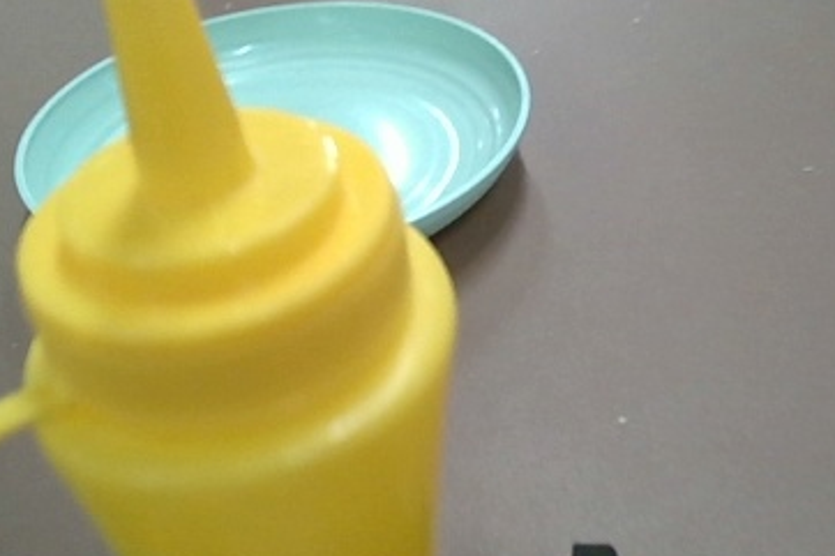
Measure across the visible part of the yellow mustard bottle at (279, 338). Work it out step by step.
Actual size ≈ 4.1 cm
Endpoints: (30, 353), (456, 328)
Size in pixels = √((456 - 30)² + (353 - 328)²) = 427 px
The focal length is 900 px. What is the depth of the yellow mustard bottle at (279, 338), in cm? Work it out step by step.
Distance from the camera = focal length · actual size / size in pixels = 900 · 4.1 / 427 = 8.6 cm
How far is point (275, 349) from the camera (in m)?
0.077
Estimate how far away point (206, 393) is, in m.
0.076
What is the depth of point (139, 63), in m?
0.072
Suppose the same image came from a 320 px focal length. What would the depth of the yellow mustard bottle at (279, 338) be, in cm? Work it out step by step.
Distance from the camera = focal length · actual size / size in pixels = 320 · 4.1 / 427 = 3.1 cm
